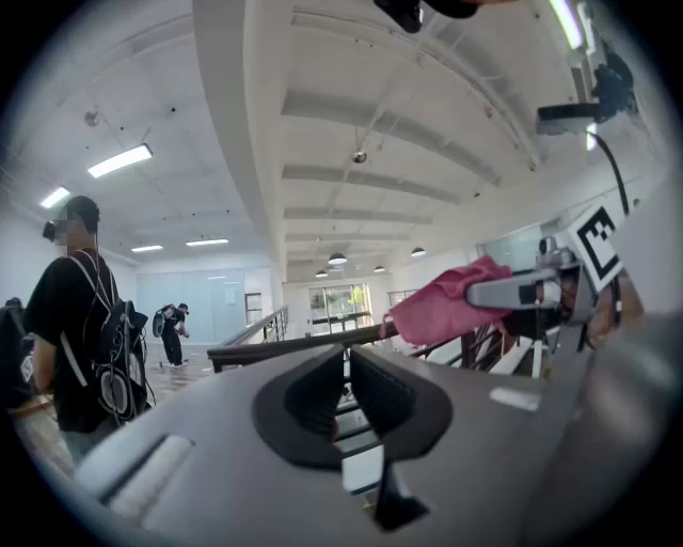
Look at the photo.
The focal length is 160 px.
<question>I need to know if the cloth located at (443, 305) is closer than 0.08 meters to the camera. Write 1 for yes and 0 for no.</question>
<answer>0</answer>
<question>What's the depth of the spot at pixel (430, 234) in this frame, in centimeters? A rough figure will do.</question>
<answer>610 centimeters, roughly.</answer>
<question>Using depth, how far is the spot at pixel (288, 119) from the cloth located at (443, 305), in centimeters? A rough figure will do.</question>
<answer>262 centimeters or so.</answer>
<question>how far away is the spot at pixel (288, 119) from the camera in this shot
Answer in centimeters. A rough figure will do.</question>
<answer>It's roughly 164 centimeters from the lens.</answer>
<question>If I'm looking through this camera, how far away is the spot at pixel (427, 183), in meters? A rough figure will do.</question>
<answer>Around 3.80 meters.</answer>
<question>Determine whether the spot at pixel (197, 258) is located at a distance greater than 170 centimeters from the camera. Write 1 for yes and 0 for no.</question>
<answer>1</answer>
